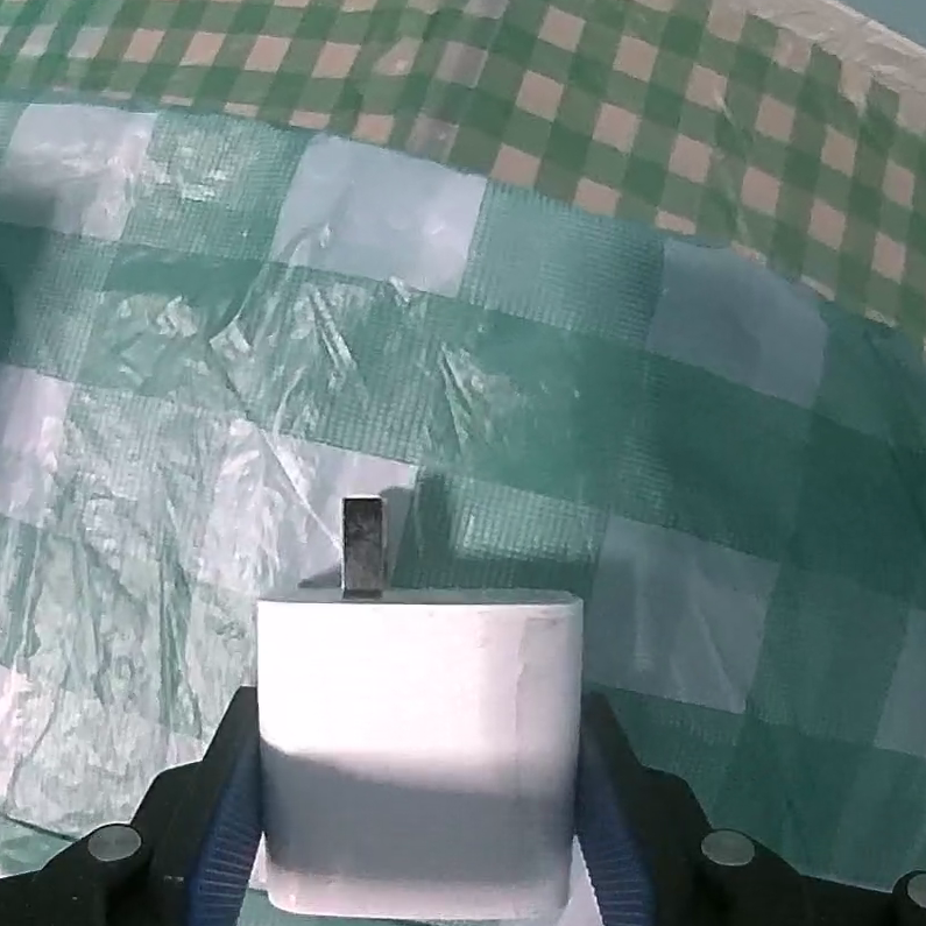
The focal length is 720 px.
1. What's the depth of the cloth near (895, 640) in this frame (centimetres)? A rough figure will do. Use a full sentence.
The estimated depth of the cloth near (895, 640) from the camera is 12 centimetres.
2. In this picture, how far from the camera is the white charger block near (416, 719) (centimetres)? A rough figure will do. Use a full sentence.
Seen from the camera, the white charger block near (416, 719) lies at a depth of 10 centimetres.
3. How much is the width of the white charger block near (416, 719) (centimetres)? A rough figure will do. Use a full sentence.
Width-wise, the white charger block near (416, 719) comes in at 5 centimetres.
